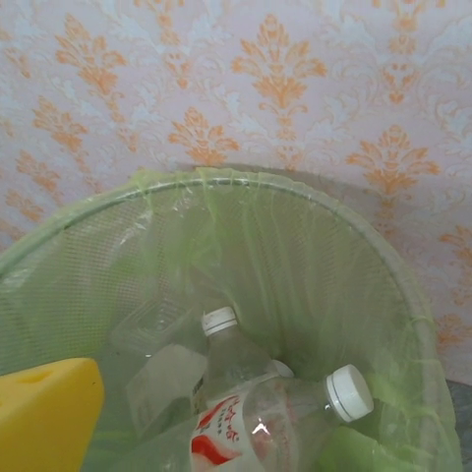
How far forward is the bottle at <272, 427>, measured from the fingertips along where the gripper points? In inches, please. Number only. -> 3.6
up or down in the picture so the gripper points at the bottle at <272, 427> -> down
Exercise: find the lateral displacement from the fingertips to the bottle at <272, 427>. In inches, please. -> left by 0.5
